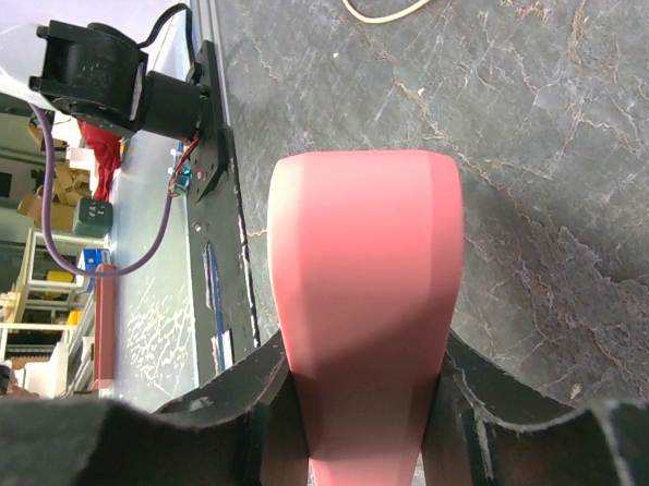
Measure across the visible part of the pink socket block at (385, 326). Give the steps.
Actual size ≈ 2.8 cm
Edge pixels: (281, 326), (448, 326)
Apparent size = 448 - 281 = 167 px
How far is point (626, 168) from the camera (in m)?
0.16
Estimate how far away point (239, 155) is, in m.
0.45
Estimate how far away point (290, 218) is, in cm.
7.0
